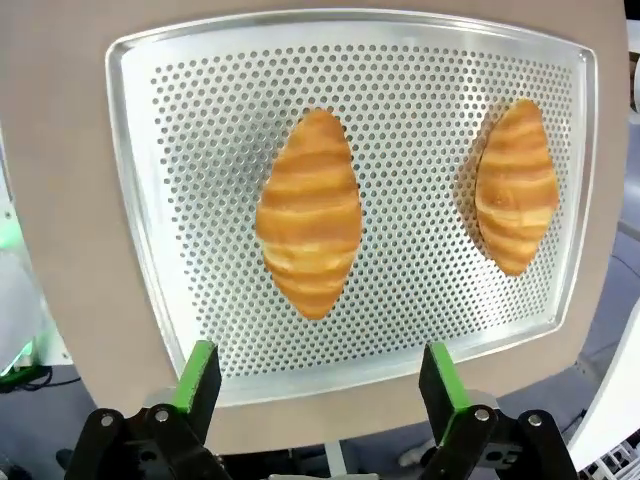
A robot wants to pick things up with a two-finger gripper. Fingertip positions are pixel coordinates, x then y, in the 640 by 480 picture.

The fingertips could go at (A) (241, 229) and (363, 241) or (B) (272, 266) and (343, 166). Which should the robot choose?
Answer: A

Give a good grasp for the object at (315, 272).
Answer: [[240, 208], [367, 229]]

